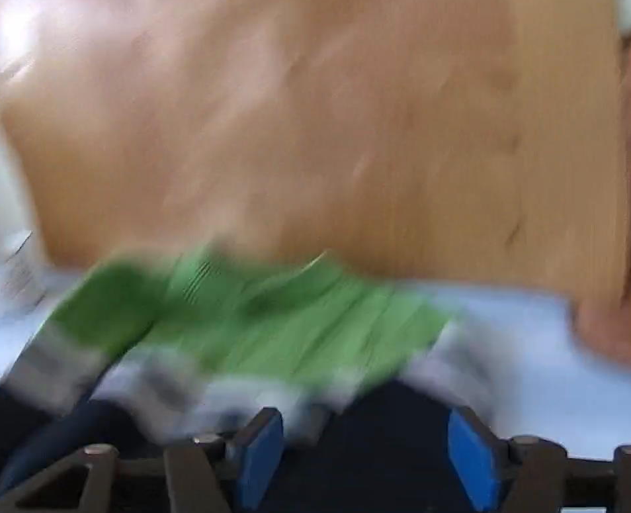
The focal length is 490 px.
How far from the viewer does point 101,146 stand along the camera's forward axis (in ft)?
1.479

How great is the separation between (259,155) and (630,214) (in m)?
0.274

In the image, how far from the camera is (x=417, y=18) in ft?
0.954

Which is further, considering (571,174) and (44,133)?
(44,133)

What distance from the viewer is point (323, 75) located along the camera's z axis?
336 mm

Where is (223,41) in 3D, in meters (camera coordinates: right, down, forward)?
(-0.075, -0.168, 0.354)

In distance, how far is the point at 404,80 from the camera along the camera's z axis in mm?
312

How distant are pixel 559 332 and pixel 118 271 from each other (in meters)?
0.351

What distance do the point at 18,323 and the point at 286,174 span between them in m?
0.422

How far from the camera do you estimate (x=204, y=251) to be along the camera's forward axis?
0.436 meters

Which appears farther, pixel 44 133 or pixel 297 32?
pixel 44 133

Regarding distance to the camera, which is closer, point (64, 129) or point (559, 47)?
point (559, 47)

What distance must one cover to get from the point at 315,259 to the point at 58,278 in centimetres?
37.7

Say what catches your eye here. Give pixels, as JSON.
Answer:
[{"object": "dark garment", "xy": [375, 512]}, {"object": "green garment", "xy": [276, 326]}]

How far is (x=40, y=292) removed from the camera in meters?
0.583

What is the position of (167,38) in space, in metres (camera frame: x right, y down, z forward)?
(-0.126, -0.184, 0.370)

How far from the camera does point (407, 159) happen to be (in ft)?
1.092

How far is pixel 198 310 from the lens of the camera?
15.80 inches
